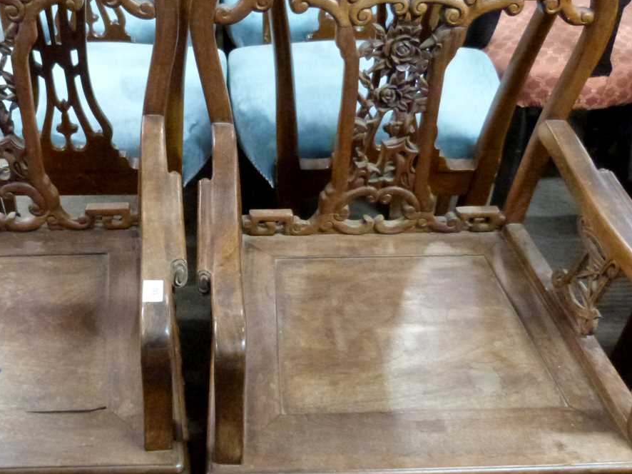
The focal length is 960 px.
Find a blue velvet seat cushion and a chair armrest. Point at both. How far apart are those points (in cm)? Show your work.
Blue velvet seat cushion: at (328, 93), depth: about 166.5 cm
Chair armrest: at (223, 293), depth: about 111.1 cm
Difference across the image: about 37.3 cm
Depth difference = 166.5 - 111.1 = 55.4 cm
Distance = sqrt(difference across the image^2 + depth difference^2) = sqrt(37.3^2 + 55.4^2) = 66.8 cm
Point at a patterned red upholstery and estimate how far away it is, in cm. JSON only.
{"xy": [626, 58], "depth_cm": 176.2}
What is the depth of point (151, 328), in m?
1.089
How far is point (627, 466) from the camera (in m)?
1.166
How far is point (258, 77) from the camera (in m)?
1.732
